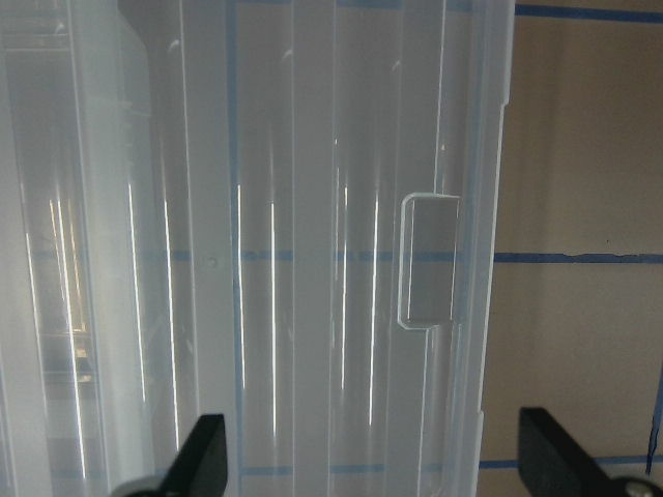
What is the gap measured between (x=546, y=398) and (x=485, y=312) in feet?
0.971

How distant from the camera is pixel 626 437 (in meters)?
0.546

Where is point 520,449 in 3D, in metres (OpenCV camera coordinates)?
(0.057, 0.061, 0.146)

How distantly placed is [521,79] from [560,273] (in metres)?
0.202

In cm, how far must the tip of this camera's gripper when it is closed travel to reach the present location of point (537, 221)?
39.2

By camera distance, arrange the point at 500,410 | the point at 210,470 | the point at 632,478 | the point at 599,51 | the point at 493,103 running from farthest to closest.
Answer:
the point at 500,410 → the point at 599,51 → the point at 493,103 → the point at 210,470 → the point at 632,478

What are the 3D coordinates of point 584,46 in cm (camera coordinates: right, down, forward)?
(24.1, -19.4, 46.0)

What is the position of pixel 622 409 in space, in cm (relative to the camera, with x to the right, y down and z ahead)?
(32.4, 18.1, 53.9)

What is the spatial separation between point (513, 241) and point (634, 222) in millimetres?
130

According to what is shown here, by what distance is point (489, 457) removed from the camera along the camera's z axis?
1.763ft

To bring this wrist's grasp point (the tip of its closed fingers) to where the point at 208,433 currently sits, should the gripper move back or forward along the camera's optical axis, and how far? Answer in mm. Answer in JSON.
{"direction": "back", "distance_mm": 28}

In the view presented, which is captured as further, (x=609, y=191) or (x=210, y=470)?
(x=609, y=191)

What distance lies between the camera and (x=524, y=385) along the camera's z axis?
0.525 m

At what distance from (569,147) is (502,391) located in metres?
0.266

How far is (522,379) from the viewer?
52.3 cm

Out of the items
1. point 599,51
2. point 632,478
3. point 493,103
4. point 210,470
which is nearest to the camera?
point 632,478

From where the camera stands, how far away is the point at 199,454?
0.397ft

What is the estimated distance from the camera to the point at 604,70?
18.36 inches

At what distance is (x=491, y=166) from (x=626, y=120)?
0.912 ft

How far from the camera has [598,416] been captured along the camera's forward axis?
538 mm

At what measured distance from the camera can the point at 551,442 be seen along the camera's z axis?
12.3cm

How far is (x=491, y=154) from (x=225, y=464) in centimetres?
23.0

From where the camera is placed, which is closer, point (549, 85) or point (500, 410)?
point (549, 85)

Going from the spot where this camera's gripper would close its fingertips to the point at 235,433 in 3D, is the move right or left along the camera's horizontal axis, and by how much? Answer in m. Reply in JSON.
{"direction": "left", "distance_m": 0.115}

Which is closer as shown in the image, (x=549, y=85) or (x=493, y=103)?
(x=493, y=103)

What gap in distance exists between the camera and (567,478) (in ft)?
0.376

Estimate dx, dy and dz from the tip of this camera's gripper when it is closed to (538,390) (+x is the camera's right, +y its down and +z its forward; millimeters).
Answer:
(212, 98, 366)
